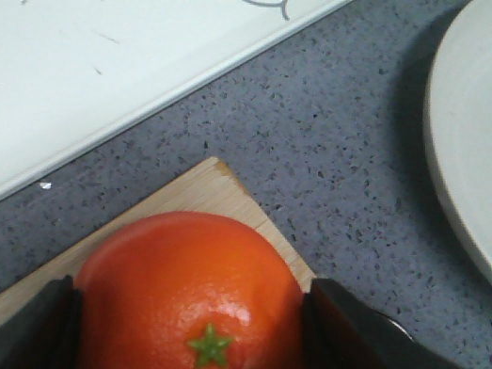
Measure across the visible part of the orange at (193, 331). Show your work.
True span ≈ 5.3 cm
Edge pixels: (83, 331), (299, 331)
Apparent span = 299 - 83 = 216 px
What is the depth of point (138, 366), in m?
0.10
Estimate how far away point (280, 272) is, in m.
0.12
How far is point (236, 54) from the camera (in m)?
0.21
